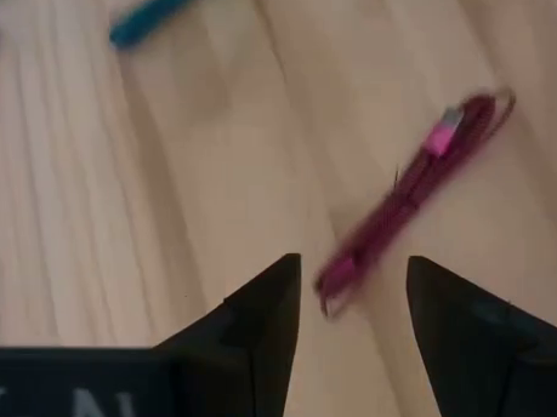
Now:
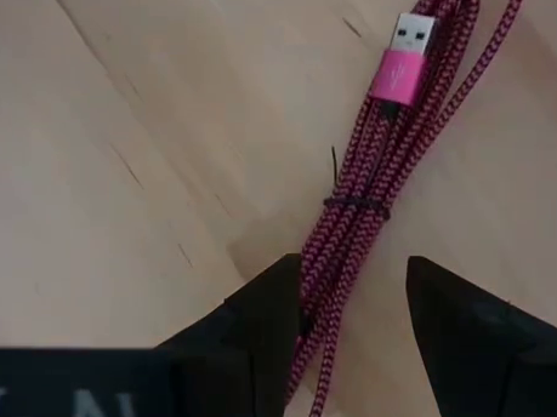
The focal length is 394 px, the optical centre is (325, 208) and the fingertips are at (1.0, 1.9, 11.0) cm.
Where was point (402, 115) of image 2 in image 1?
[436, 155]
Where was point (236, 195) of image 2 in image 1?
[340, 182]
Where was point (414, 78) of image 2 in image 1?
[446, 143]
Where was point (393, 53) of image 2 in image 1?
[440, 126]
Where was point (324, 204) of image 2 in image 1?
[383, 198]
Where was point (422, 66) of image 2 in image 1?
[452, 137]
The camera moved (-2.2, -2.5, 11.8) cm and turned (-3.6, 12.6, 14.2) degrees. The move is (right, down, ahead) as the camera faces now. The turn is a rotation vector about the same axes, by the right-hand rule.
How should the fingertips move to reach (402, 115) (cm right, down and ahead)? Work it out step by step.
In image 1: (436, 155)
Lens distortion: small
With the camera's turn undone = (436, 155) rotated by (3.6, -12.6, -14.2) degrees = (329, 117)
Shift in x = 329 − 402 = -73 px
Pixels from centre = 329 − 325 = 4 px
Depth = (focal length × move right − pixels from centre × move ahead) ÷ shift = (394 × (-2.2) − 4 × 11.8) ÷ (-73) = (-866.8 − 47.2) ÷ (-73) = -914 ÷ (-73) = 12.5 cm
Right of the camera = (x − centre x) × depth ÷ focal length = (402 − 325) × 12.5 ÷ 394 = 2.4 cm
Down from the camera = (y − centre y) × depth ÷ focal length = (115 − 208) × 12.5 ÷ 394 = -3.0 cm
From the fingertips = (right, down, depth) − fingertips = (2.4, -3.0, 12.5) − (1.0, 1.9, 11.0) = (1.4, -4.9, 1.5) cm
If I closed now, would that point be between the fingertips? no
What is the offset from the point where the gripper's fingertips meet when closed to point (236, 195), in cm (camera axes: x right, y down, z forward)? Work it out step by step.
In image 1: (340, 182)
Lens distortion: small
With the camera's turn undone = (340, 182) rotated by (3.6, -12.6, -14.2) degrees = (243, 164)
Shift in y = 164 − 195 = -31 px
Pixels from centre = 164 − 208 = -44 px
Depth = (focal length × move down − pixels from centre × move ahead) ÷ shift = (394 × (-2.5) − (-44) × 11.8) ÷ (-31) = (-985 − (-519.2)) ÷ (-31) = -465.8 ÷ (-31) = 15.0 cm
Right of the camera = (x − centre x) × depth ÷ focal length = (236 − 325) × 15.0 ÷ 394 = -3.4 cm
Down from the camera = (y − centre y) × depth ÷ focal length = (195 − 208) × 15.0 ÷ 394 = -0.5 cm
From the fingertips = (right, down, depth) − fingertips = (-3.4, -0.5, 15.0) − (1.0, 1.9, 11.0) = (-4.4, -2.4, 4.0) cm
If I closed now, would that point be between the fingertips? no
